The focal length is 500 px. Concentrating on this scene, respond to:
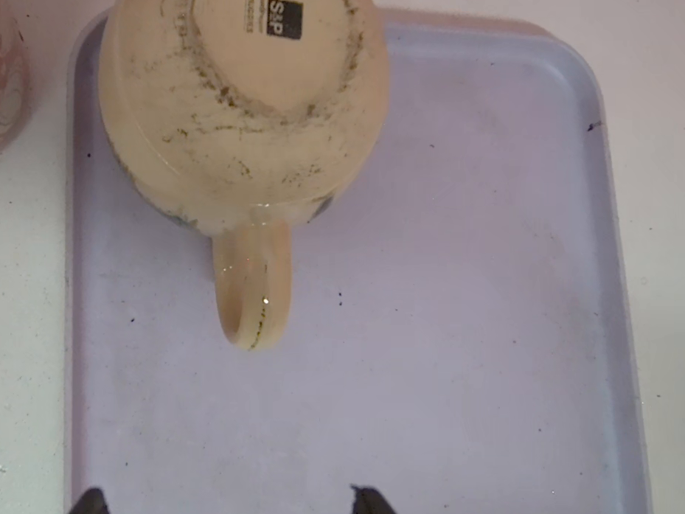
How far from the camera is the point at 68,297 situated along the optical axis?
180 millimetres

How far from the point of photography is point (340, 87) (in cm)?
14.6

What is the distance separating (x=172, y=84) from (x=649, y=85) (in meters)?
0.301

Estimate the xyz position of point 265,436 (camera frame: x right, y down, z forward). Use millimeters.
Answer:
(-35, 73, 215)

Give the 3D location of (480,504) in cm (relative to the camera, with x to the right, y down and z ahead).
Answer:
(6.0, 10.8, 25.6)

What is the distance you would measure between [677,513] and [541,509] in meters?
0.085

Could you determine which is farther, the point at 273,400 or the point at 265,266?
the point at 273,400

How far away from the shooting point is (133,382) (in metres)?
0.194

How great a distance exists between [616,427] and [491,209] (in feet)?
0.394

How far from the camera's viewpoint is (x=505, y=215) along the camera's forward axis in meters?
0.277

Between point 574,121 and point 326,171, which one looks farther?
point 574,121

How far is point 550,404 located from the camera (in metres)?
0.277

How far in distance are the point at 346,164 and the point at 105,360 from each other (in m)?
0.123

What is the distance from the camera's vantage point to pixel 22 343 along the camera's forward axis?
0.179 meters

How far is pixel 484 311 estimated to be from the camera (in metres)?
0.267

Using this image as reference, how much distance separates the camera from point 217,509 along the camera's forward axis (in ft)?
0.670

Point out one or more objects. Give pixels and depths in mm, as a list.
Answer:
- cream mug (242, 65): 133 mm

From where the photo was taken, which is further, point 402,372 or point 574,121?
point 574,121
